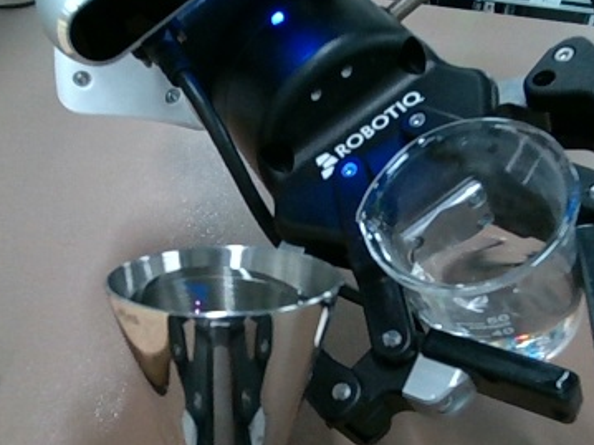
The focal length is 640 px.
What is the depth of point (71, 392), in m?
0.259
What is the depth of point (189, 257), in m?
0.139
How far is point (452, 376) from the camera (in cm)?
17.9
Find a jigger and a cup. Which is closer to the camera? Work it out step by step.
Jigger: at (222, 323), depth ≈ 10.6 cm
Cup: at (469, 215), depth ≈ 19.1 cm
Depths: 10.6 < 19.1
Closer to the camera: jigger
